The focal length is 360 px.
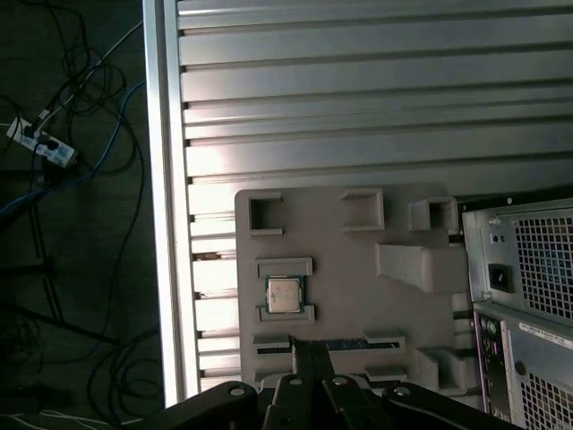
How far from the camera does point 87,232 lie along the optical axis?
1.19m

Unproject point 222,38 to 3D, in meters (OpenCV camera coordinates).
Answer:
(-0.068, -0.193, 0.376)

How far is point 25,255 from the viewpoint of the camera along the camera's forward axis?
1173 millimetres

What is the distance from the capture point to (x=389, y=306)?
1.183 ft

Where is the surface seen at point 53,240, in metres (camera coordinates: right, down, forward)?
(-0.791, 0.070, 1.189)

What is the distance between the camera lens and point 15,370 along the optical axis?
1.19 meters

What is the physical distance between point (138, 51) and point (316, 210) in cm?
116.4

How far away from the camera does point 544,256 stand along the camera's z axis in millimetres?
271

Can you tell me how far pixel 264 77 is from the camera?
0.38 meters

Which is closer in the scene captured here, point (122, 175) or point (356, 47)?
point (356, 47)

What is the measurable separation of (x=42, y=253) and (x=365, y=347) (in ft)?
4.02

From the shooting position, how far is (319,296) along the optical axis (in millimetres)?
360

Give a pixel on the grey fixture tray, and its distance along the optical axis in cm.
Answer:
[349,268], 36.1 cm

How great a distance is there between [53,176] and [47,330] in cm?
52.1

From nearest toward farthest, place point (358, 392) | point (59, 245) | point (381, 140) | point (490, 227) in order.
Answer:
point (358, 392) → point (490, 227) → point (381, 140) → point (59, 245)

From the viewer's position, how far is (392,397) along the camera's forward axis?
0.10m

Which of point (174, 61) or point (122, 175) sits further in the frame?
point (122, 175)

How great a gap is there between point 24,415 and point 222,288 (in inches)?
50.59

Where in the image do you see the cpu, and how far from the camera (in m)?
(284, 294), 0.346 m
